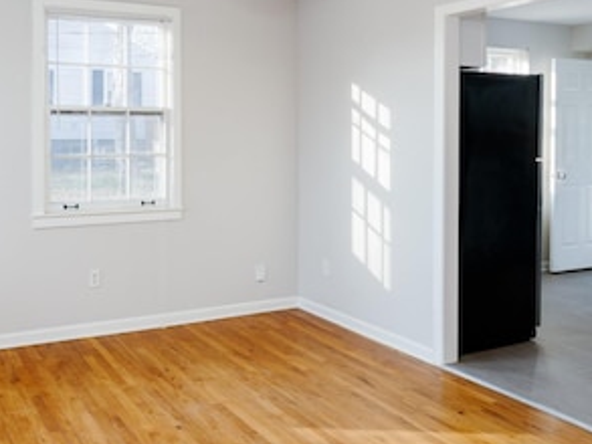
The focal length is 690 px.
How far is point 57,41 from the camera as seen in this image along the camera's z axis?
4.79 m

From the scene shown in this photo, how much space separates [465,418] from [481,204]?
165cm

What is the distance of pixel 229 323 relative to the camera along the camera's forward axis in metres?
5.50

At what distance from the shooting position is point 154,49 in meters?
5.24

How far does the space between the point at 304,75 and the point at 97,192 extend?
79.4 inches

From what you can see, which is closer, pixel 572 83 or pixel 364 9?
pixel 364 9

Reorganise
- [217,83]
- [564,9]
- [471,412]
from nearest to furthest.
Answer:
[471,412] → [217,83] → [564,9]

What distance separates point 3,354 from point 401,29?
11.5 feet

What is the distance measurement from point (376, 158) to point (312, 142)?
86 cm

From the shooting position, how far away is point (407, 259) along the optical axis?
487 cm

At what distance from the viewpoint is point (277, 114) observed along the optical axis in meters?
5.87

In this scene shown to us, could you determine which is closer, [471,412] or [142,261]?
[471,412]

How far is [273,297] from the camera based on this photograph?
19.6 ft

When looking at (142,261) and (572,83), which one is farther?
(572,83)

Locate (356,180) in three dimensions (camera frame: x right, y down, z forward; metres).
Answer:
(0.44, -0.31, 5.33)

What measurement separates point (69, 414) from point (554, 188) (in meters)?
5.92

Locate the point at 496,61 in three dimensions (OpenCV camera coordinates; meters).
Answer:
(2.04, -1.66, 7.53)

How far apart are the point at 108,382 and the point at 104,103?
211 centimetres

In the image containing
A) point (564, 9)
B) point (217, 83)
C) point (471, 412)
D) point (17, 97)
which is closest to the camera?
point (471, 412)

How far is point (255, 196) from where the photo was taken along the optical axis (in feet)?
19.0

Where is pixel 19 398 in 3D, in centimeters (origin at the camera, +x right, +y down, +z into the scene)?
(-157, 100, 373)

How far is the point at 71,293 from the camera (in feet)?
16.1

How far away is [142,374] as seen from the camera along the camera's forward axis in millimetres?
4233
